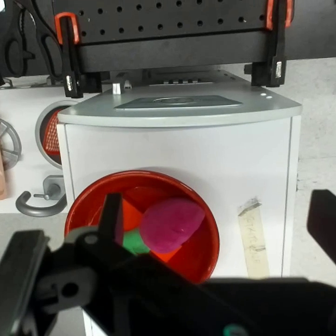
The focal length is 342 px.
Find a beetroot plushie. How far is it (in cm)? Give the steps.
Pixel: (172, 224)
Edges: (145, 245), (193, 200)
Apparent size = sqrt((193 - 145)^2 + (245 - 200)^2) = 66 px
Physical size ≈ 6.6 cm
Distance from the camera = focal length * physical size / apparent size = 342 * 6.6 / 66 = 34.2 cm
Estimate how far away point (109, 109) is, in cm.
37.5
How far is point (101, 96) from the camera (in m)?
0.506
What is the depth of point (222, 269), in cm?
40.9
